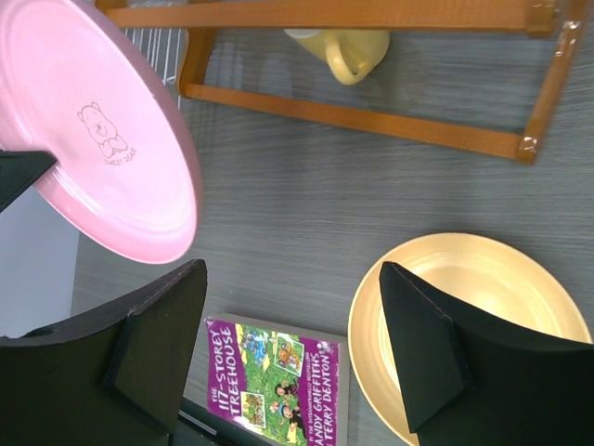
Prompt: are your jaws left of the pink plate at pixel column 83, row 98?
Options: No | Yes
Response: No

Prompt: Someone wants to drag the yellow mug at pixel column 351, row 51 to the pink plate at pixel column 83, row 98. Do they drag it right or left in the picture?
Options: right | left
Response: left

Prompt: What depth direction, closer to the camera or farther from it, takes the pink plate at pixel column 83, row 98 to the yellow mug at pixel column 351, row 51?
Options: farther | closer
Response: farther

